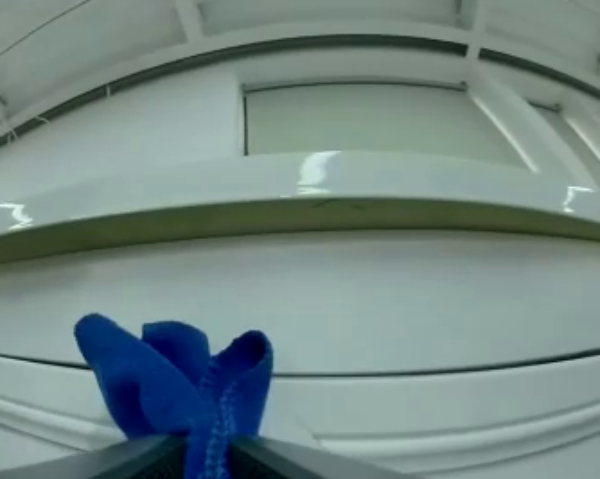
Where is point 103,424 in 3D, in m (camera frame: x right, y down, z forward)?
(-0.102, 0.099, 0.096)

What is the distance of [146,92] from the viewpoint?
1.638 metres

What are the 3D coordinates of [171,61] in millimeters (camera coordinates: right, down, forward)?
(-801, -1319, 1689)

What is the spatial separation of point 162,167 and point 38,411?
0.621ft

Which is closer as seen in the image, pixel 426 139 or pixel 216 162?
pixel 216 162

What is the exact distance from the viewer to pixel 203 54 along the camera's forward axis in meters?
1.770

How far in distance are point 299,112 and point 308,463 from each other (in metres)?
1.742

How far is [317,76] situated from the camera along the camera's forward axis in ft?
6.106

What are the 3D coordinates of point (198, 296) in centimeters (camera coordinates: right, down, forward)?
(-5.9, 3.3, 14.9)

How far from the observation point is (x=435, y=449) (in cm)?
11.1

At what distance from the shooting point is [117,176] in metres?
0.171

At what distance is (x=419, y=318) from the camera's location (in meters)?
0.152

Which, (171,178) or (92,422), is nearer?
(92,422)

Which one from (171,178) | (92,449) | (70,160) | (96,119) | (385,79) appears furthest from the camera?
(385,79)

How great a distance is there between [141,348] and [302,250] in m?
0.111

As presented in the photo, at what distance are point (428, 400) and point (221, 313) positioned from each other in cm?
12.1

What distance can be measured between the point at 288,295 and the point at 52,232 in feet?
0.587

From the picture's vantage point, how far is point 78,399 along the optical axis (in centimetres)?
10.1

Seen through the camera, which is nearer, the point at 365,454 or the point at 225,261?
the point at 365,454

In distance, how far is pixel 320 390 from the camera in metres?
0.124

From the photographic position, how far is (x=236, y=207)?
163mm

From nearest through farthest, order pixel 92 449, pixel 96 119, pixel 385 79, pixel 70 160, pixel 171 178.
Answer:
pixel 92 449
pixel 171 178
pixel 70 160
pixel 96 119
pixel 385 79

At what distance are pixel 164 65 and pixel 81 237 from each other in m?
2.188
